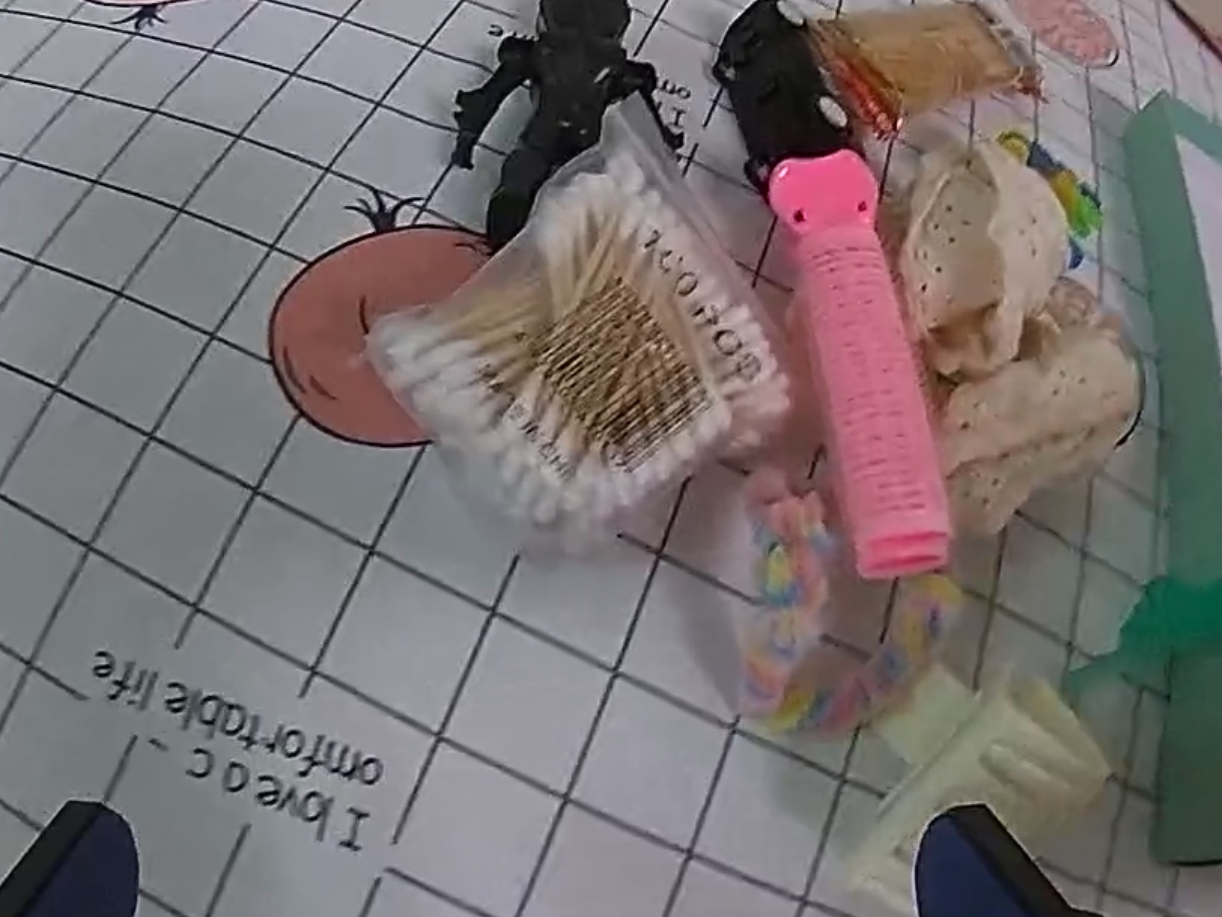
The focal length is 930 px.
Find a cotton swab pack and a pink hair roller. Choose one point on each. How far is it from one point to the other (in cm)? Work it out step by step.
Cotton swab pack: pixel (604, 357), depth ≈ 18.2 cm
Pink hair roller: pixel (881, 432), depth ≈ 18.0 cm
Difference across the image ≈ 5.9 cm
Depth difference = 18.2 - 18.0 = 0.2 cm
Total distance = √(difference across the image² + depth difference²) = √(5.9² + 0.2²) = 5.9 cm
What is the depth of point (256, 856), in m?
0.174
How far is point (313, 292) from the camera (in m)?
0.216
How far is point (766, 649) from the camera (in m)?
0.173
